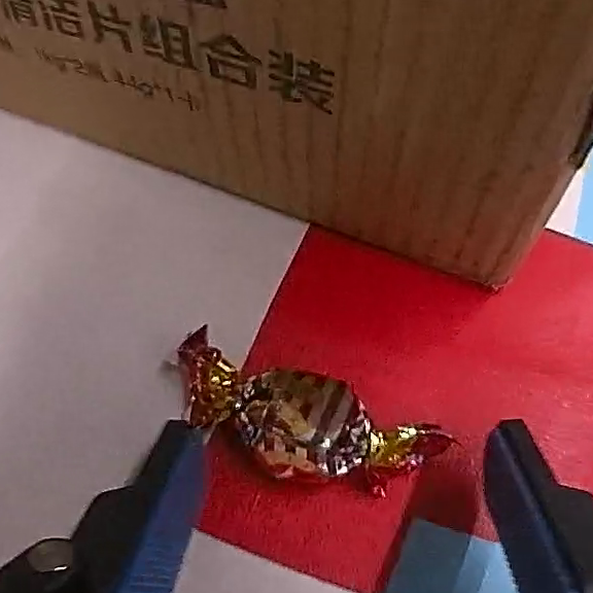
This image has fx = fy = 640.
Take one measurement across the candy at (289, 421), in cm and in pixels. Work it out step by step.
Actual size ~ 5.2 cm
Endpoints: (185, 380), (413, 470)
Size in the image = sqrt((413 - 185)**2 + (470 - 380)**2) = 245 px
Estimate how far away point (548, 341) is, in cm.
15.1
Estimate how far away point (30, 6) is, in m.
0.126
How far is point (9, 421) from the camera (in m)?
0.131
